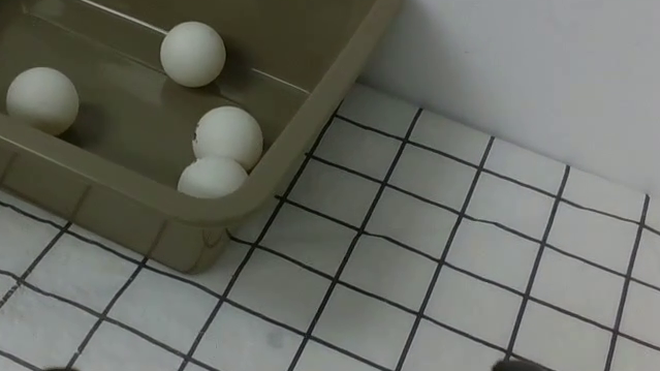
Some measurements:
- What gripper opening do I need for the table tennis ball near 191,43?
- The true width of the table tennis ball near 191,43 is 4.0 centimeters.
